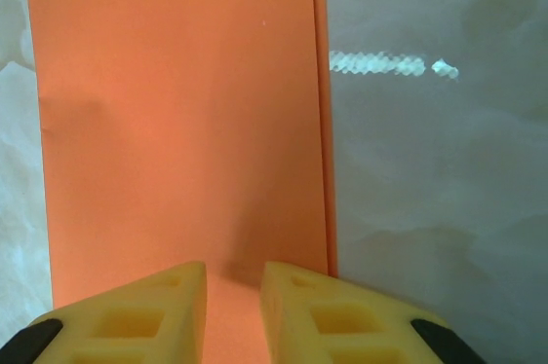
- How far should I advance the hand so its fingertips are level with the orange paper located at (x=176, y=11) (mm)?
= 28
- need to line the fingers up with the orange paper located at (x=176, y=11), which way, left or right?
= left
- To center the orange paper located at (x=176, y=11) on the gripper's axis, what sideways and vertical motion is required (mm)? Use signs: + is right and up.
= -15, 59
